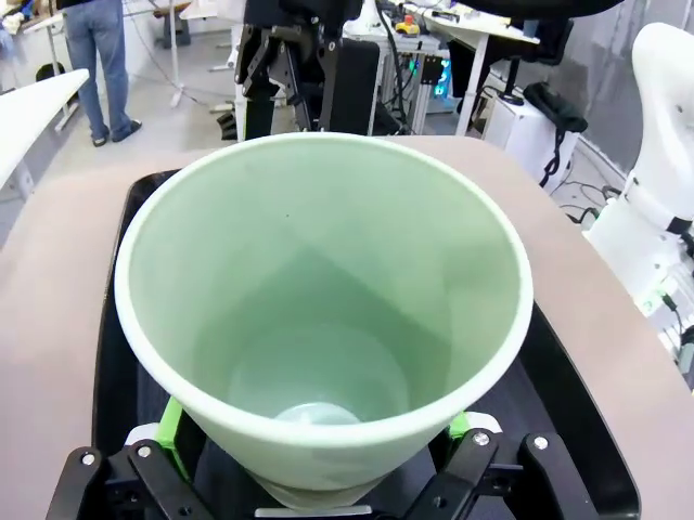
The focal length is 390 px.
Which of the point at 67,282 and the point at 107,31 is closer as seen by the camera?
the point at 67,282

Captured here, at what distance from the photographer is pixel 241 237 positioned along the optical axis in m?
0.124

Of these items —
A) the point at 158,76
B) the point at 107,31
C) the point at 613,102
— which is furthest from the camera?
the point at 158,76

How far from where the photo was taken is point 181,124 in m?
2.386

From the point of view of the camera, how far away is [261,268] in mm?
134

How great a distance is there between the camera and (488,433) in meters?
0.097

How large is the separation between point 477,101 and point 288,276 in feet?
8.922

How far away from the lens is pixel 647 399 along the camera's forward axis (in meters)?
0.230

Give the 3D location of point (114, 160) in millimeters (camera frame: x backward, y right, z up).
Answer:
(-2053, -1354, 650)

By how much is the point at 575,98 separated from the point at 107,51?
3.559 meters

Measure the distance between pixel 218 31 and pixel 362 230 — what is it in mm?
5290

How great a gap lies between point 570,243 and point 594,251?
0.097ft

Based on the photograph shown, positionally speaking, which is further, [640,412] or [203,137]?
[203,137]

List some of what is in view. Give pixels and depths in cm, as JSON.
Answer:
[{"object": "pale green tumbler", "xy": [325, 324], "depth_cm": 15.4}]

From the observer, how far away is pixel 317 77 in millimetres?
218

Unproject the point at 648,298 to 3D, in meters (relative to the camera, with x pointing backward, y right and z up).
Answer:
(-0.449, 0.454, -0.044)

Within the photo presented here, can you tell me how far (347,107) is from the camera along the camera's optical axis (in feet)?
0.680

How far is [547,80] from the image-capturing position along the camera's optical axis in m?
3.045
